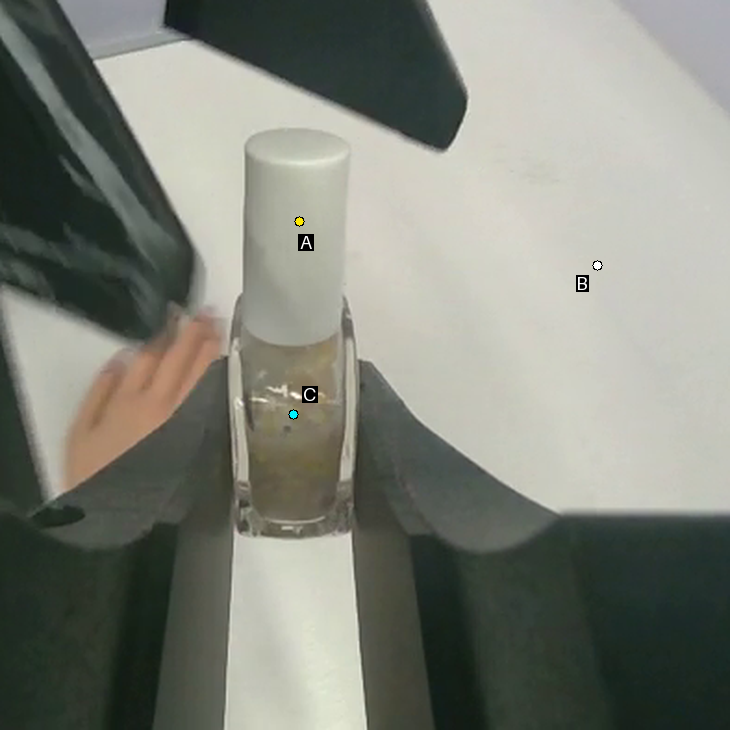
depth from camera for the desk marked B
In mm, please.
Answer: 604 mm
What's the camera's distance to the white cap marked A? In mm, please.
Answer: 105 mm
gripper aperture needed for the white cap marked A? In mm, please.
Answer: 16 mm
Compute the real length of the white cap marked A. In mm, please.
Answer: 33 mm
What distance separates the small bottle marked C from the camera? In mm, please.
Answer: 111 mm
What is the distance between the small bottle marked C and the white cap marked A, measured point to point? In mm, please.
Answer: 29 mm
